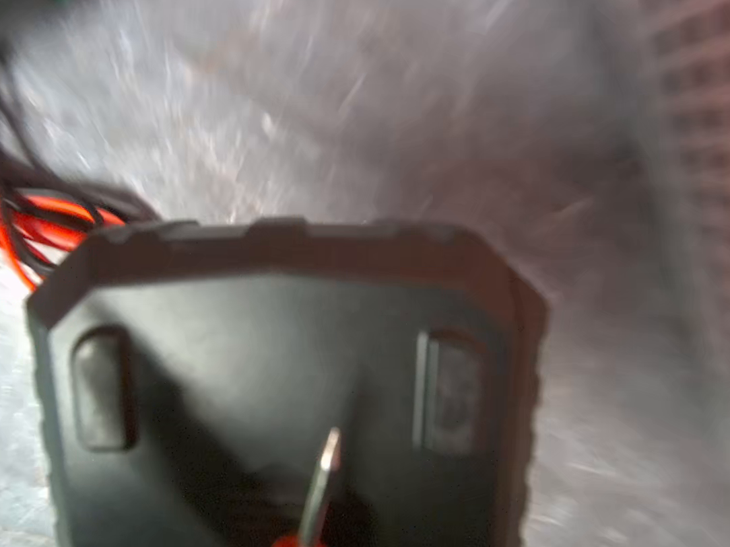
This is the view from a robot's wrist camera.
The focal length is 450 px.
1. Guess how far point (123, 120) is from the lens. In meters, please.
0.147 m
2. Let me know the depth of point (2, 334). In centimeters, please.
14.8 cm
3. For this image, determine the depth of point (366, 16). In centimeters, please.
15.7 cm
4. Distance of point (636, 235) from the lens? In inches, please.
7.3 in
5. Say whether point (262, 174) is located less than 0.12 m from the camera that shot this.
no
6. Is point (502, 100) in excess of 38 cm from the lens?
no
